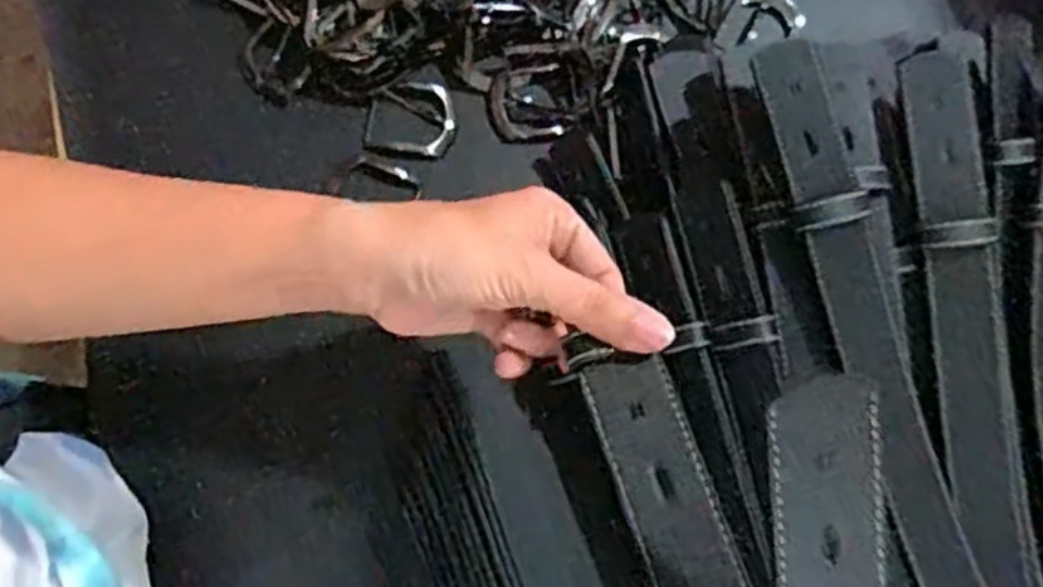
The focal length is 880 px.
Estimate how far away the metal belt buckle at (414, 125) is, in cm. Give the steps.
Edges: (365, 120), (456, 120)
Actual span ~ 5.5 cm
Span in pixels = 456 - 365 = 91 px
Distance from the camera = focal length * actual span / span in pixels = 880 * 5.5 / 91 = 53.2 cm
